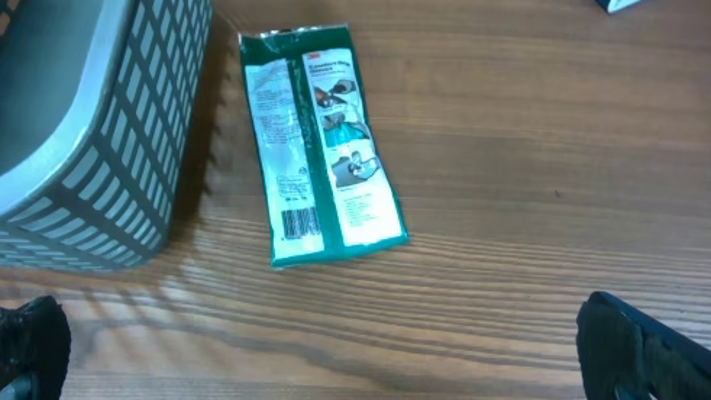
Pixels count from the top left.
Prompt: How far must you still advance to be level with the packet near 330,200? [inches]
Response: 13.5

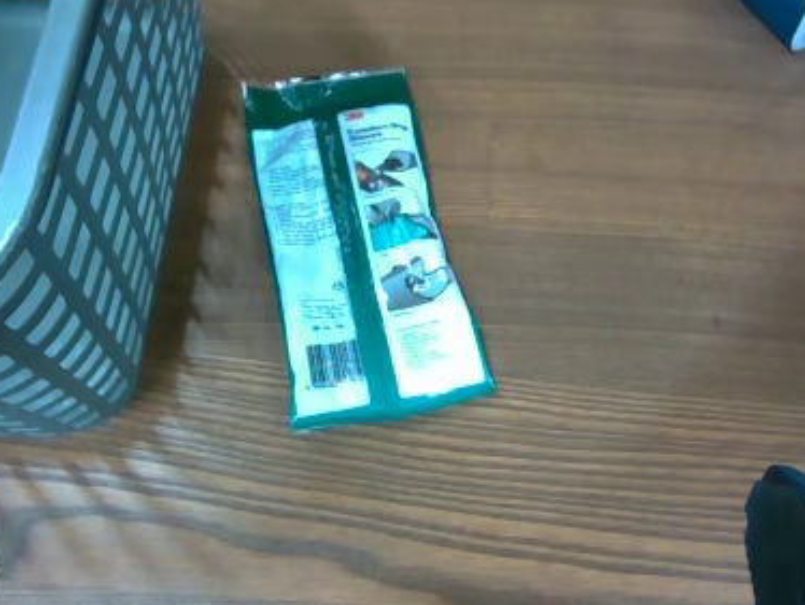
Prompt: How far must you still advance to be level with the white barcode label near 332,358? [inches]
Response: 12.8

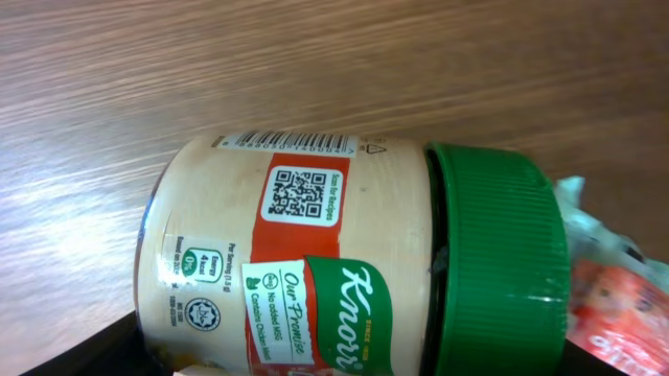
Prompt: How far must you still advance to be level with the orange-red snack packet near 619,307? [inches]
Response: 1.1

